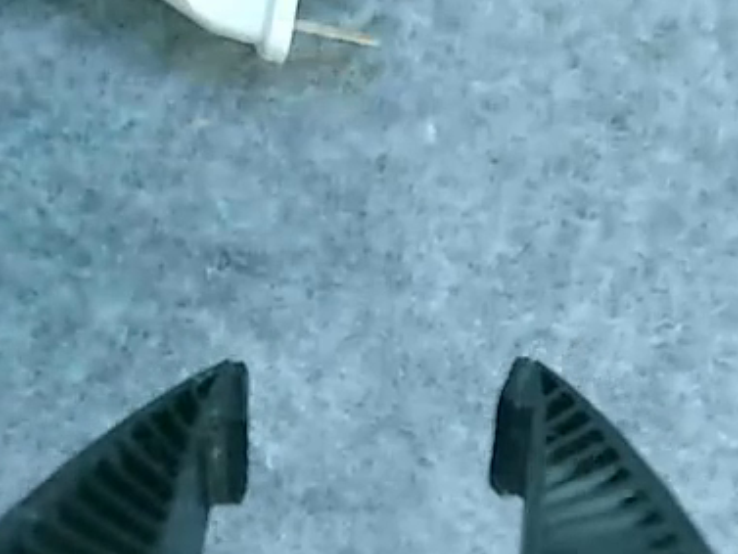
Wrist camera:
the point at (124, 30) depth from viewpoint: 13.6 cm.
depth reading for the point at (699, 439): 16.1 cm.
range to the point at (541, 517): 9.7 cm.
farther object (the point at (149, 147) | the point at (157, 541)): The point at (149, 147).
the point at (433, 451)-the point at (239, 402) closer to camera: The point at (239, 402).
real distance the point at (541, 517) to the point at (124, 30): 9.4 cm.
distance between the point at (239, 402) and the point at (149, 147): 4.5 cm.
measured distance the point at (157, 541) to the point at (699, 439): 10.5 cm.
